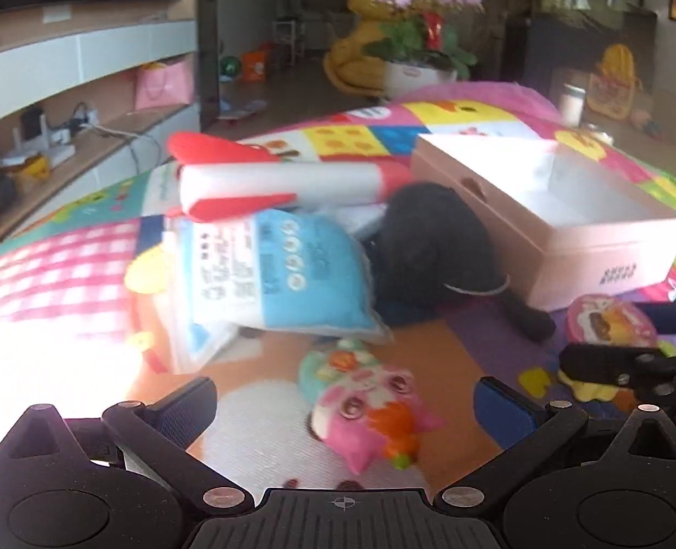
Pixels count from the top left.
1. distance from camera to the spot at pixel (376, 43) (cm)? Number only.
125.9
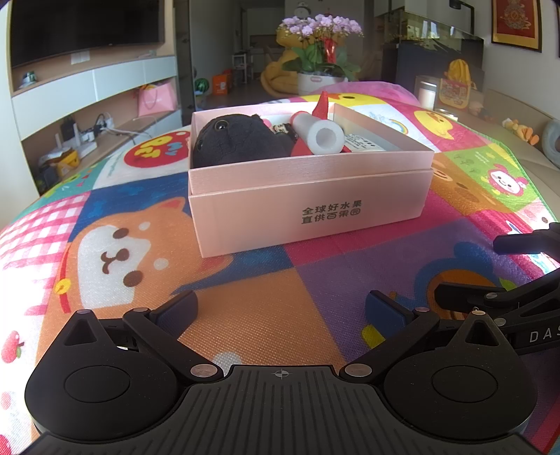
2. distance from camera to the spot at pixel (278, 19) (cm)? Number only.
443.7
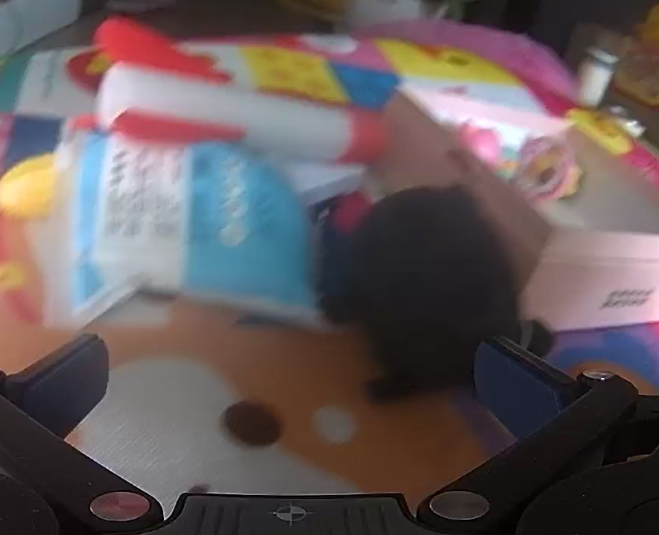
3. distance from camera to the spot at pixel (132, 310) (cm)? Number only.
24.0
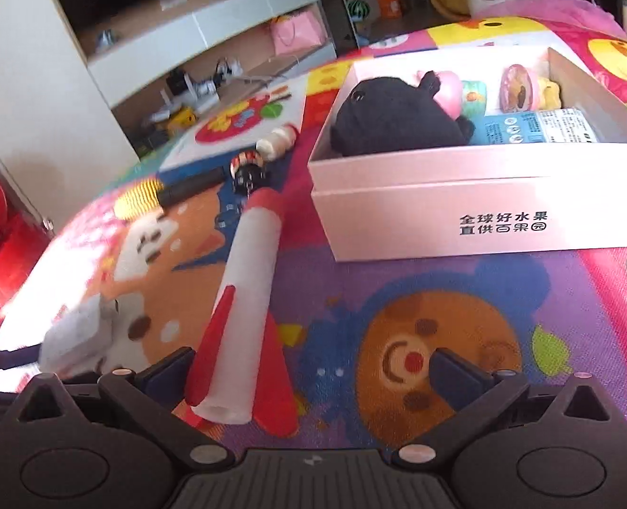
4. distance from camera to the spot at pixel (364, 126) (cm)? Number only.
18.5
